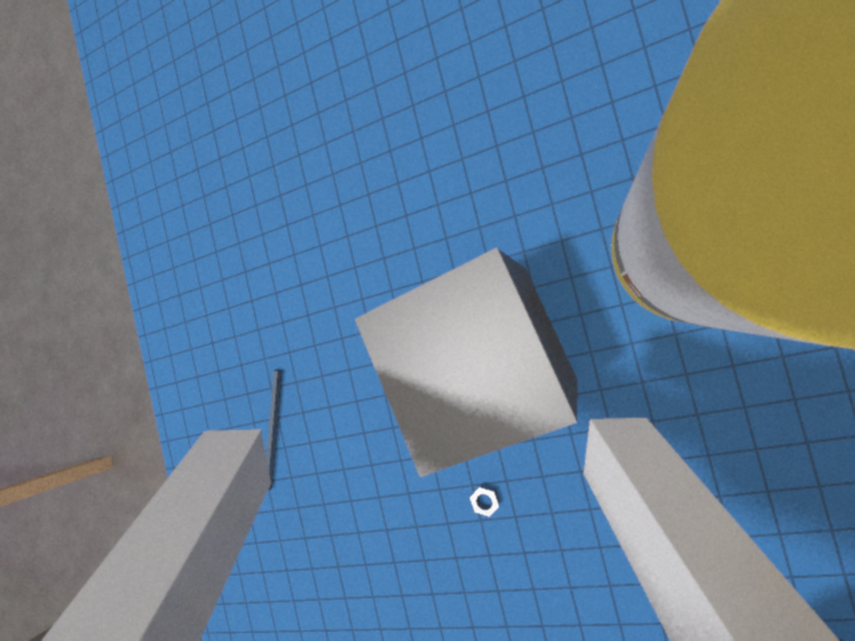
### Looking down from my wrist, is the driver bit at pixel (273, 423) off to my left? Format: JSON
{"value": true}

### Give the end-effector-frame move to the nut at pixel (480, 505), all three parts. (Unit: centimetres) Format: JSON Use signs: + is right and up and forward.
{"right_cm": 2.2, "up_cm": -7.3, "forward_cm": 6.2}

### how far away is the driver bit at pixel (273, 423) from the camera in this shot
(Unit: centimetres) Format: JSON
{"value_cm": 20.2}

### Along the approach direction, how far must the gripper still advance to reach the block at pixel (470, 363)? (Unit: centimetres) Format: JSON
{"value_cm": 2.5}

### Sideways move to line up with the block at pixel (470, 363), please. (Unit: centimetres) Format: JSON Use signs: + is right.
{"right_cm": 1.1}

